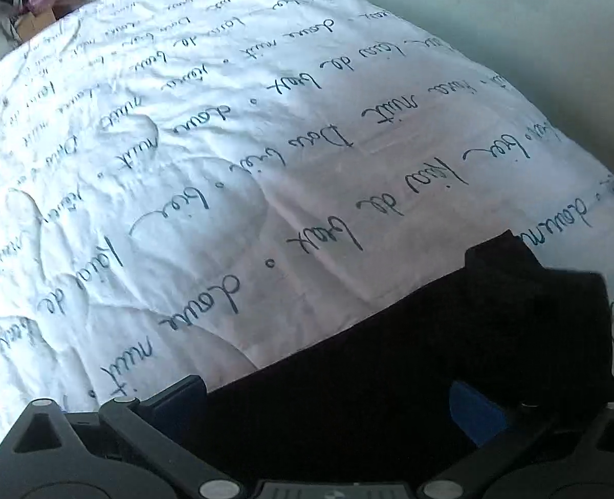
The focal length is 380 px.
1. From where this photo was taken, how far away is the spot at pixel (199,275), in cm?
19.8
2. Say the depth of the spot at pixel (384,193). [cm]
21.8
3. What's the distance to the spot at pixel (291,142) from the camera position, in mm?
243
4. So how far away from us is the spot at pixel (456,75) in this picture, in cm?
27.8
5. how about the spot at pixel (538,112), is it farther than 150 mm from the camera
Yes.
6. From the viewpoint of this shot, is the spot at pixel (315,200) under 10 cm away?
No.
